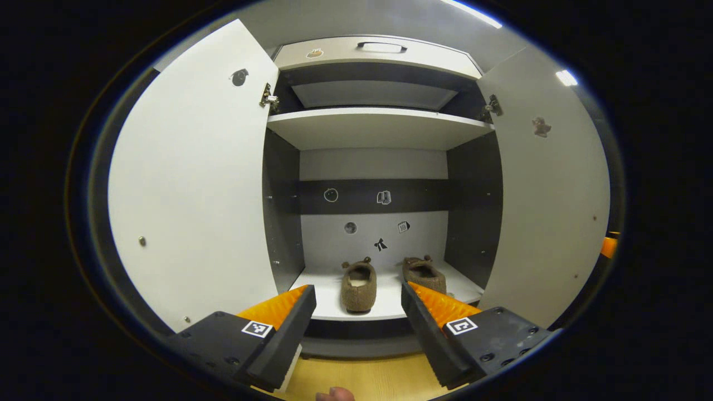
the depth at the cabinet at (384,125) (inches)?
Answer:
Somewhere near 13.6 inches.
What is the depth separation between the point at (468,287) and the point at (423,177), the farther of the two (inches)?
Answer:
7.7 inches, approximately.
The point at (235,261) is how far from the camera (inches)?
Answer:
7.3 inches, roughly.
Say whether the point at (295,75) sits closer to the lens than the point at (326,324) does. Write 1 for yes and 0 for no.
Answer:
1
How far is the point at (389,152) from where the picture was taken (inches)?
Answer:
Looks like 20.9 inches.
